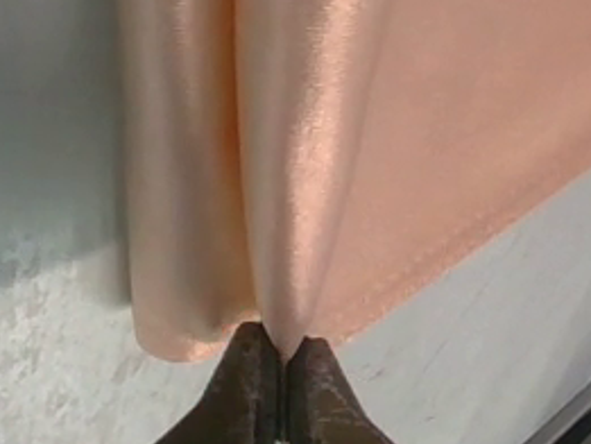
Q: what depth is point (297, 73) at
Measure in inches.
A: Estimated at 4.9 inches.
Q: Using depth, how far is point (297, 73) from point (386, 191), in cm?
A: It's about 5.1 centimetres.
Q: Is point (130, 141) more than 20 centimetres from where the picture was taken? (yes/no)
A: no
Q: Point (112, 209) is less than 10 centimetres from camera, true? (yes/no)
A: no
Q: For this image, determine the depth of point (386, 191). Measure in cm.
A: Close to 17.2 centimetres.
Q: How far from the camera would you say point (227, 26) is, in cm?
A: 12.0 centimetres from the camera.
